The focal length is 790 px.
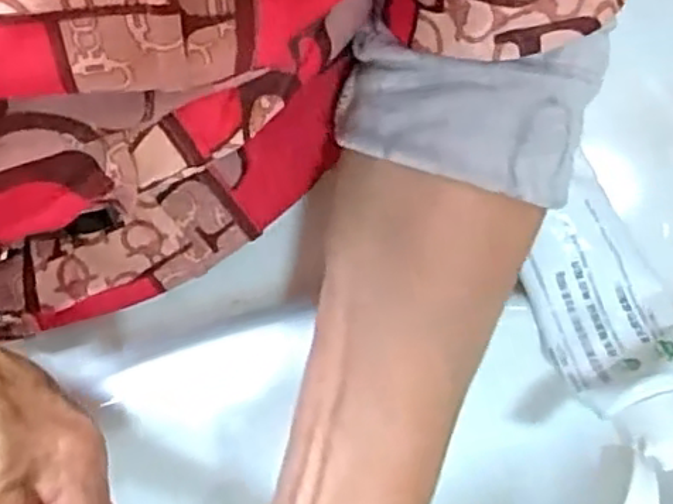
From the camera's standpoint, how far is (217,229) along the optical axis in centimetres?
30.4

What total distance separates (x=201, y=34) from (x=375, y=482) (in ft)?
0.453

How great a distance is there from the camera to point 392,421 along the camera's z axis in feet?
0.772

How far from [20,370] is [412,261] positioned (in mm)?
121

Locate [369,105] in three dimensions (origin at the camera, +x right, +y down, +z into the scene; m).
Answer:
(0.011, -0.050, 0.265)

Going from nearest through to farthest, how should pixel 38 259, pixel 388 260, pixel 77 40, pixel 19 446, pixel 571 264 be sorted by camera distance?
pixel 77 40 → pixel 19 446 → pixel 388 260 → pixel 38 259 → pixel 571 264

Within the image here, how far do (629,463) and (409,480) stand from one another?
83mm

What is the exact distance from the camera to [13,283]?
28.3 centimetres

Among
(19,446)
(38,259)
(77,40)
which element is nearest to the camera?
(77,40)

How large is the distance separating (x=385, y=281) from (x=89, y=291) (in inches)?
4.47

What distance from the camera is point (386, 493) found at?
0.770 feet

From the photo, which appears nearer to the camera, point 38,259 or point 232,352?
point 38,259

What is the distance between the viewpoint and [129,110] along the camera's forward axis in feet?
0.670

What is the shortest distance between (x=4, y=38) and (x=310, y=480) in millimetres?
154

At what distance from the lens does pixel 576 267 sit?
31.8 centimetres

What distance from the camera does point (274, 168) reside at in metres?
0.306

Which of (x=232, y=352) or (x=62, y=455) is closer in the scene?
(x=62, y=455)

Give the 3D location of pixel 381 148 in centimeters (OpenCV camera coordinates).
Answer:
(1.4, -3.3, 25.1)

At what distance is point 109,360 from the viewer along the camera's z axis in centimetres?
33.2

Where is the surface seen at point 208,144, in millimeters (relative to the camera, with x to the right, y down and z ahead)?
(-38, -32, 237)

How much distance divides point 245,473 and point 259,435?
0.023 m

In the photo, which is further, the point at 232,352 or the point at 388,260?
the point at 232,352

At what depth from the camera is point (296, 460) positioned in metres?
0.257
